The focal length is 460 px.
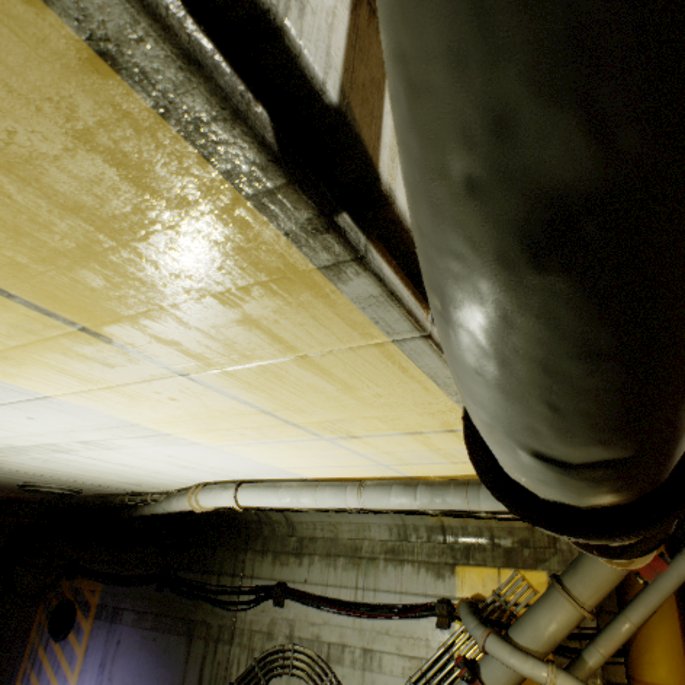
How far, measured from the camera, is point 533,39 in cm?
42

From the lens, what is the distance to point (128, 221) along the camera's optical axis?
3.92ft

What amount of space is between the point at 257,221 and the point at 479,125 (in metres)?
0.74

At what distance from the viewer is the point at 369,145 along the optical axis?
109cm

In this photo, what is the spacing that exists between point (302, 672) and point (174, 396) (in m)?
6.84

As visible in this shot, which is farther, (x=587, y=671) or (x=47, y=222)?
(x=587, y=671)

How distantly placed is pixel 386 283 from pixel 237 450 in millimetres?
2716

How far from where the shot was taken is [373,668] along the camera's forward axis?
6703mm

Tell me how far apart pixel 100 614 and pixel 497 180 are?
1243cm

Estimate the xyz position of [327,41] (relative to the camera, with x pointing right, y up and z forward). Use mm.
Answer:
(-26, 603, 977)

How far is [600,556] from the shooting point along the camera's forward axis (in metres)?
2.23

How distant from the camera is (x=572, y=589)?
5217 mm

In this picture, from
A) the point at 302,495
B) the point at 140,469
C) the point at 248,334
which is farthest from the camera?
the point at 140,469

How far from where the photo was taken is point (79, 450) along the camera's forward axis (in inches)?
166

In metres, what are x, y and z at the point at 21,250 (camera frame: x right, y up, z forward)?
(-0.88, 0.25, 1.36)

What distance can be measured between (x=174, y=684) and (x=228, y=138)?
10350mm

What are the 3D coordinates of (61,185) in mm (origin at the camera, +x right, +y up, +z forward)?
(-618, 345, 1104)

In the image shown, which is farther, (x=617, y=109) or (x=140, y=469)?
(x=140, y=469)

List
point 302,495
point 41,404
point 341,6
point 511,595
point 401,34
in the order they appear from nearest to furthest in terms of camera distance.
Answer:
point 401,34
point 341,6
point 41,404
point 302,495
point 511,595

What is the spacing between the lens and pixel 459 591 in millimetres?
6532

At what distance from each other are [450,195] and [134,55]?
591 millimetres

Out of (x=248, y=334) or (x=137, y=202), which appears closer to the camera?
(x=137, y=202)

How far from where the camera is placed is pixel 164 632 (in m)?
8.96
